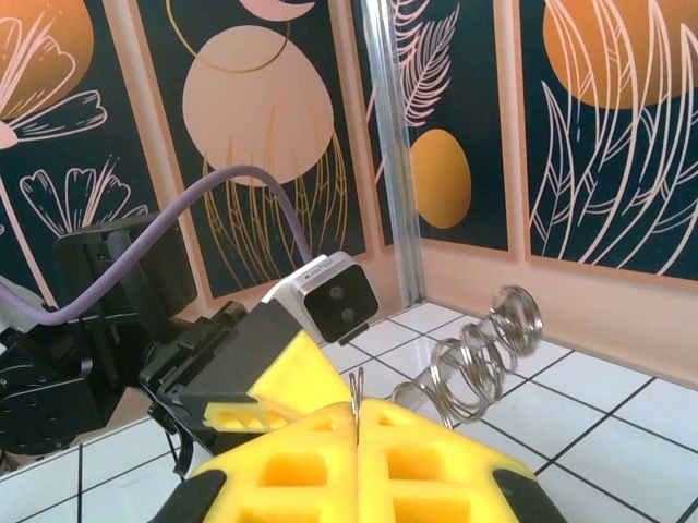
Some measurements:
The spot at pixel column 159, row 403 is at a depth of 19.3 cm.
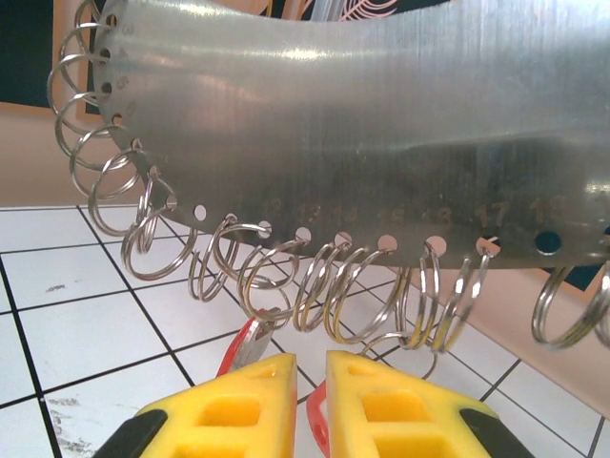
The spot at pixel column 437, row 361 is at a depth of 44.3 cm.
